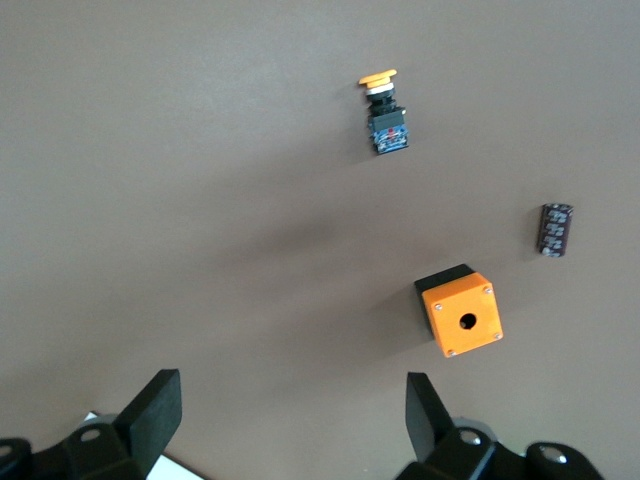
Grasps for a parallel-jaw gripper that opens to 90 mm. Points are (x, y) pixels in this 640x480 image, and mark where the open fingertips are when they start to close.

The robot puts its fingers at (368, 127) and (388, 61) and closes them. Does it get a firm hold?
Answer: No

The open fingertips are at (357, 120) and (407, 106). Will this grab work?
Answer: Yes

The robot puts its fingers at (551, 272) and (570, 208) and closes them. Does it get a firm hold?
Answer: No

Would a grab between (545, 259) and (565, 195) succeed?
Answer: Yes

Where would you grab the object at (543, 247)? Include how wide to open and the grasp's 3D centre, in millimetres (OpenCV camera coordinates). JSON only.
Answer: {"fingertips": [[524, 221], [575, 228]], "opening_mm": 72, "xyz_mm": [284, -21, 479]}

